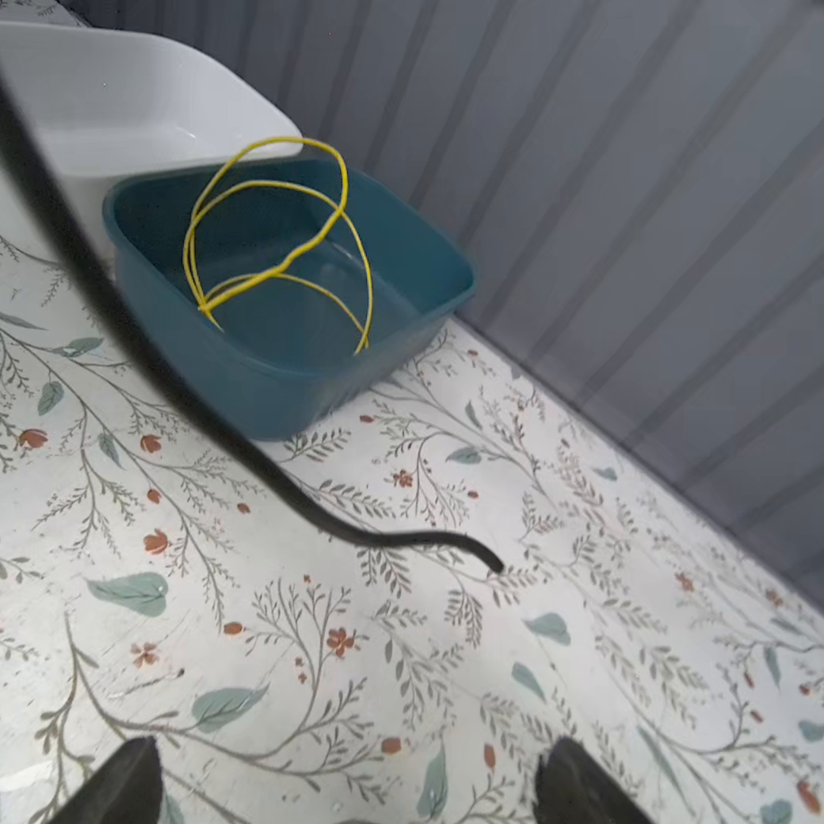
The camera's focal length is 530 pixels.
Input: Does the teal bin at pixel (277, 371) lie closer than 15 inches to the tips of the claw?
Output: Yep.
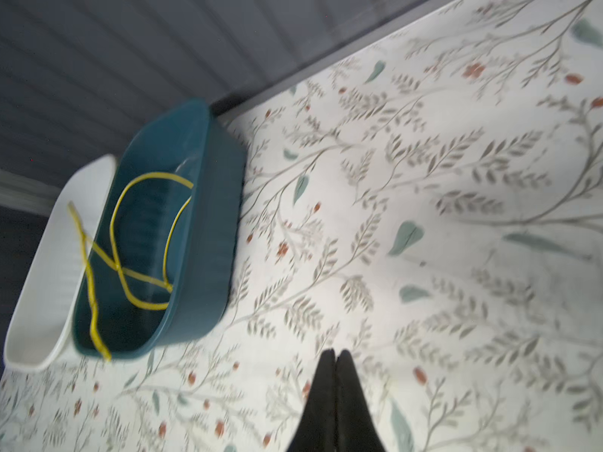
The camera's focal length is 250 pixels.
Input: Does the teal bin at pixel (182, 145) lie closer than 6 inches to the tips of the claw?
Output: Nope.
